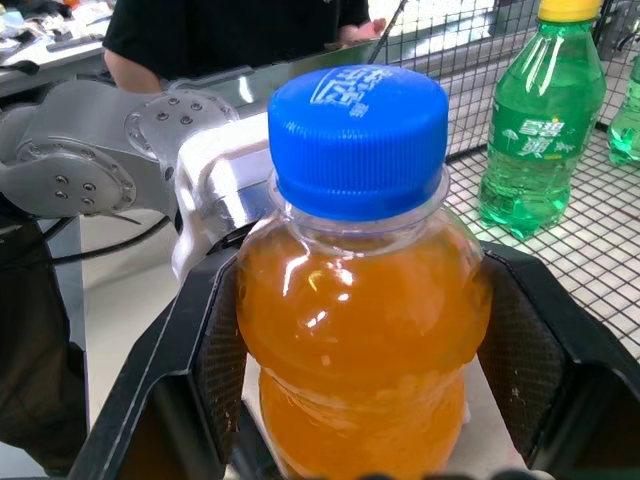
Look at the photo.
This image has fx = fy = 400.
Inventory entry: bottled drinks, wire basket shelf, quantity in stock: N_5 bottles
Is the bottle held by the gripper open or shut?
It is shut, with its cap on.
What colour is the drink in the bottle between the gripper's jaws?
The drink is orange.
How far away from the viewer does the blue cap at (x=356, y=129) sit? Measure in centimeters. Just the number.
5.6
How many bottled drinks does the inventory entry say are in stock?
N_5 bottles
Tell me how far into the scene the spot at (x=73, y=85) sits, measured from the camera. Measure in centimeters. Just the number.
19.9
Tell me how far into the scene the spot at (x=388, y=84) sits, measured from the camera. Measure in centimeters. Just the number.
6.6
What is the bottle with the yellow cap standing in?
A black wire mesh basket
